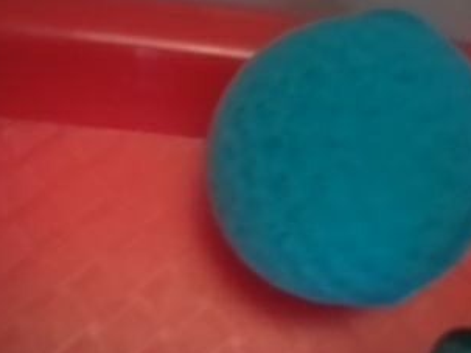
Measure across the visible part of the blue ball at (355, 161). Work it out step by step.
Actual span: about 3.5 cm
Edges: (271, 45), (439, 276)
Span in pixels = sqrt((439 - 271)^2 + (276 - 45)^2) = 286 px
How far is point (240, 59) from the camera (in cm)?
8.1
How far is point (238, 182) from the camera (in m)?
0.06
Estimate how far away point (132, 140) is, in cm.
9.2
